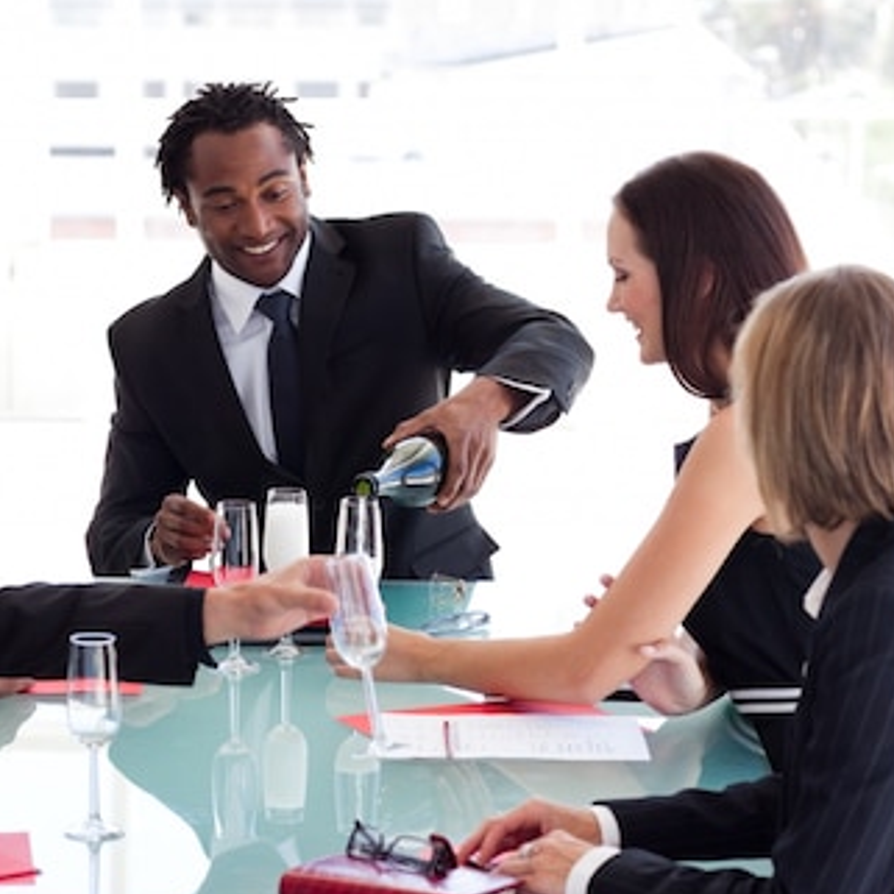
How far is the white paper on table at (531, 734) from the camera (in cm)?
295.3
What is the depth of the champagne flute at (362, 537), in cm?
318.0
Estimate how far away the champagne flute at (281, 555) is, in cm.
349.6
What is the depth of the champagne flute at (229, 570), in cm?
332.8
